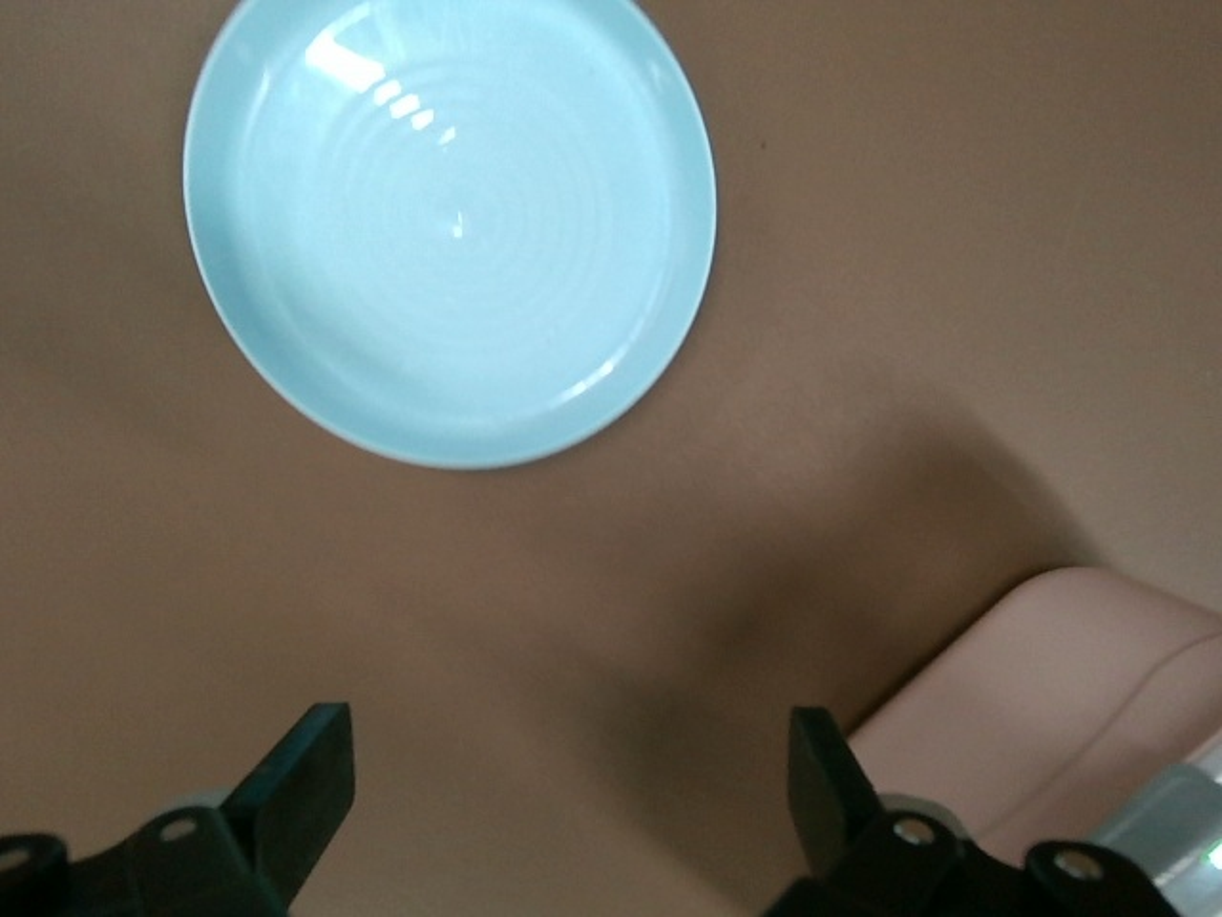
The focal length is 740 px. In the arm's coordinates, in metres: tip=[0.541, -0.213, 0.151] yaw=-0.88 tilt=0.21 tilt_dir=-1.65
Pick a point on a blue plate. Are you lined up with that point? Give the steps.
Blue plate: pixel (449, 220)
Going straight down, the gripper lands at: (536, 528)
Offset right in the picture ≈ -0.027 m
Offset up in the picture ≈ 0.125 m
Picture right, in the arm's axes = (cos(yaw), sin(yaw)) = (cos(-0.88), sin(-0.88)) = (0.637, -0.771)
Picture up, in the arm's axes = (-sin(yaw), cos(yaw)) = (0.771, 0.637)
Move = offset right × picture right + offset up × picture up = -0.027 × (0.637, -0.771) + 0.125 × (0.771, 0.637) = (0.079, 0.100) m
Goal = tip + move = (0.541, -0.213) + (0.079, 0.100) = (0.620, -0.113) m
Distance to move = √(0.079² + 0.100²) = 0.127 m
Lined up (within 0.02 m)? 0.127 ≥ 0.02, so no
